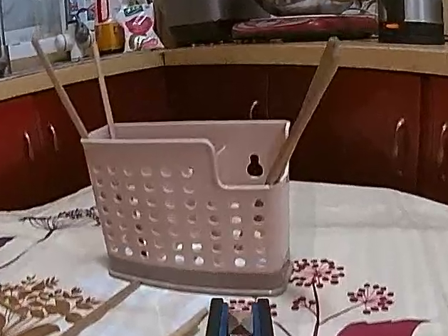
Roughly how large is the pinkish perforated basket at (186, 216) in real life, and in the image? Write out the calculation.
Physical size ≈ 15.9 cm
Opposite edges: (185, 122), (188, 290)
Size in the image = √((188 − 185)² + (290 − 122)²) = 168 px
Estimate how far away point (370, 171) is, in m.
0.791
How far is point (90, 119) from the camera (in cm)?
103.0
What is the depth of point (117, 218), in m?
0.406
